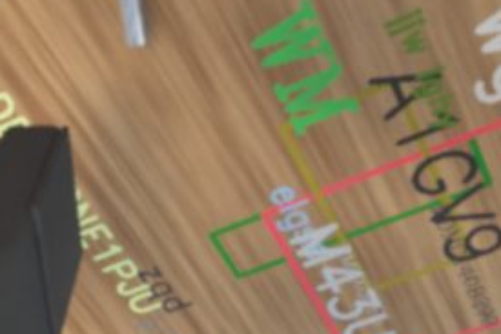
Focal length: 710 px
1. Pixel 470,300 is on the left or the right of the end effector? Reply in plain English.
Right!
2. How much reach is still needed along the approach axis to get level with pixel 245,188, in mm? Reply in plain English.
Approx. 36 millimeters.
3. Using the camera on my hand, how far up or down is pixel 470,300 from where I point, in mm? Reply in plain English.
Roughly 60 millimeters down.
4. If the hand keeps moving straight where it points, how far until the fingertips are level with pixel 470,300, in mm? Reply in plain English.
Roughly 38 millimeters.
